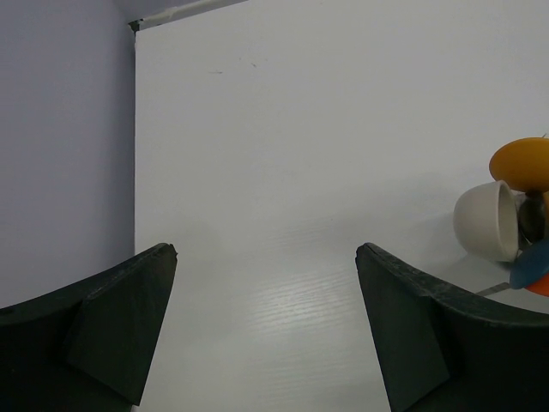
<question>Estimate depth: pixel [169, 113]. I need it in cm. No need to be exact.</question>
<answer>47</answer>
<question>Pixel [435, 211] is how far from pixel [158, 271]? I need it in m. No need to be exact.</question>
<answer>0.31</answer>
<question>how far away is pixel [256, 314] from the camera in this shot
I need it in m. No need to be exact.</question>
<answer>0.35</answer>
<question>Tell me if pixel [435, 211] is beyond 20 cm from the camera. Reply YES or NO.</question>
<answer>YES</answer>
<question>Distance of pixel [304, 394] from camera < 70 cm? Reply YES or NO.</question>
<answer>YES</answer>
